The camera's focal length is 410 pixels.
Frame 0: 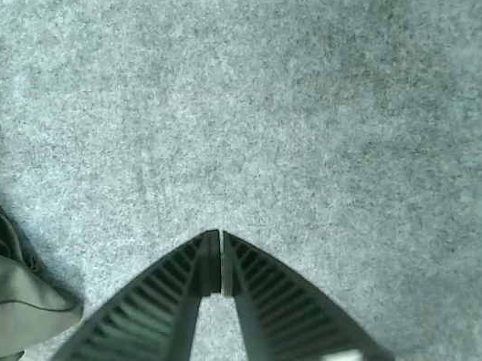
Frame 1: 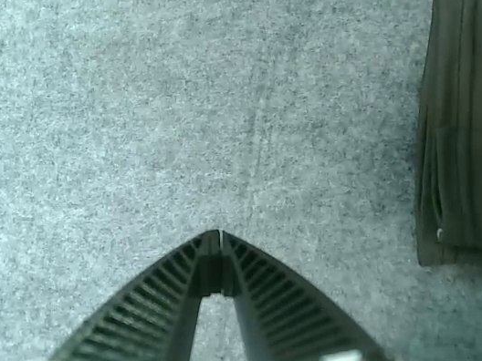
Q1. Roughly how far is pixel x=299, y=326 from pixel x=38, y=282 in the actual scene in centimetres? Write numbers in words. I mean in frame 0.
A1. Twenty centimetres

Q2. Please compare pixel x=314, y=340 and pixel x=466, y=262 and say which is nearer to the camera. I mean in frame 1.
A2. Pixel x=314, y=340

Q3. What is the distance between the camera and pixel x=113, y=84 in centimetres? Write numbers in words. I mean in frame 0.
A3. Twenty-four centimetres

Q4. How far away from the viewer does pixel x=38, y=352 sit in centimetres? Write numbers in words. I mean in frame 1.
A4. Twenty-nine centimetres

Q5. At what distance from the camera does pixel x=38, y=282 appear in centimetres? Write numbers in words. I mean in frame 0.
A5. Twenty-four centimetres

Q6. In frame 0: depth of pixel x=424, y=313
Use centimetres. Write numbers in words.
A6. Twenty-five centimetres

